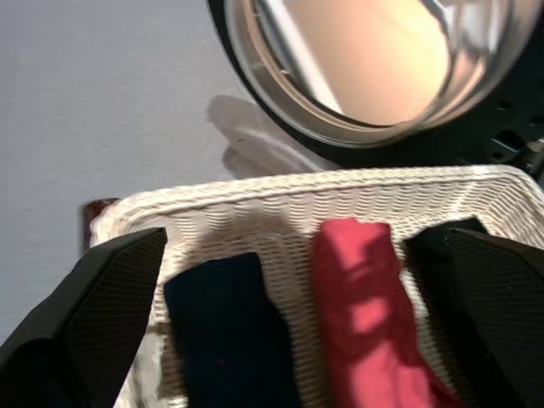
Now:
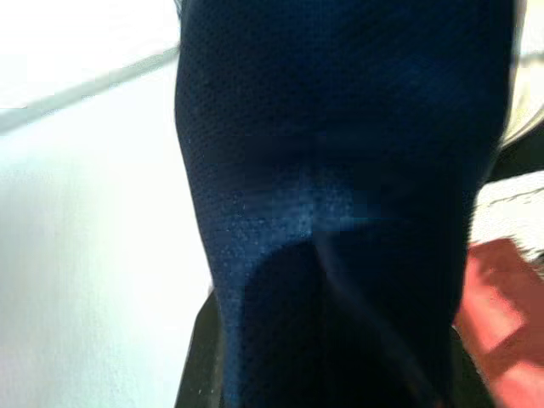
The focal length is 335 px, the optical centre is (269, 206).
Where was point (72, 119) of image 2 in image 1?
out of view
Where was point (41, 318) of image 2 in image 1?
out of view
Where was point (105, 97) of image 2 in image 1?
out of view
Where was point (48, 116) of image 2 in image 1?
out of view
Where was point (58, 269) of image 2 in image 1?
out of view
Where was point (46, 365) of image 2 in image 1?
out of view
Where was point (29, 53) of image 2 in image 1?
out of view
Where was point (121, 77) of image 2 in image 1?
out of view
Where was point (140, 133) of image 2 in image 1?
out of view
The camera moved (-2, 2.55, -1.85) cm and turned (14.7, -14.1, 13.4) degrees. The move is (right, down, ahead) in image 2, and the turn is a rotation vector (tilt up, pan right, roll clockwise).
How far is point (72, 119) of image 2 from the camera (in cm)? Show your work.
Match in image 1: out of view, so can't triangulate
Estimated depth ≈ 145.5 cm
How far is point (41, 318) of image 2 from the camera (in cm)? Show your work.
Match in image 1: out of view, so can't triangulate
Estimated depth ≈ 80.3 cm
